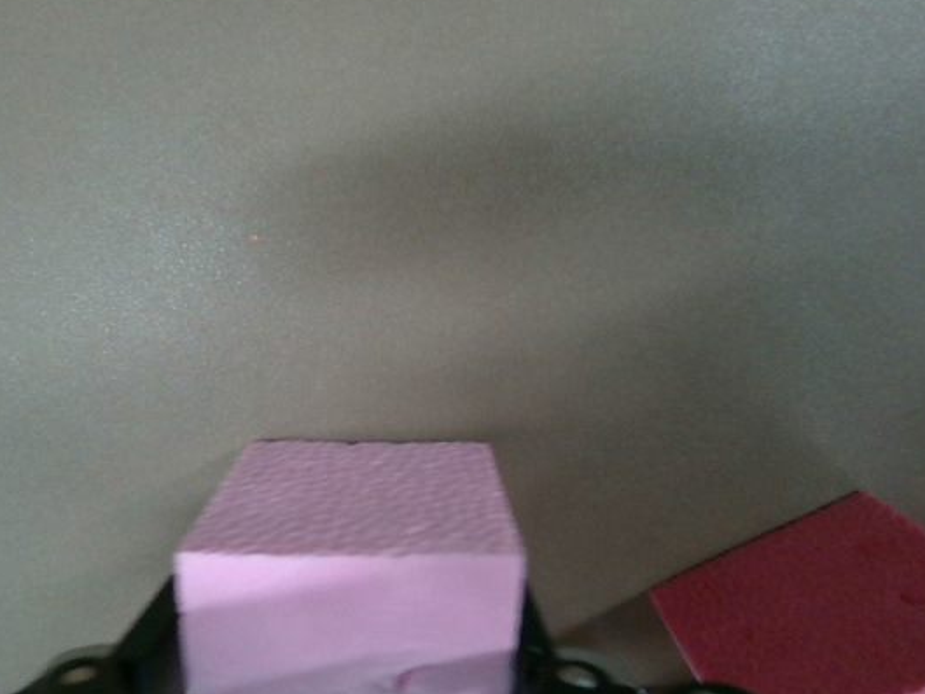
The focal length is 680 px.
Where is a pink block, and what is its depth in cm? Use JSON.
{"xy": [350, 574], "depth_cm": 11.7}
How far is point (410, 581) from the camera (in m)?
0.117
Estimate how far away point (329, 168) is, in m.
0.159
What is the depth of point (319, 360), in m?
0.169
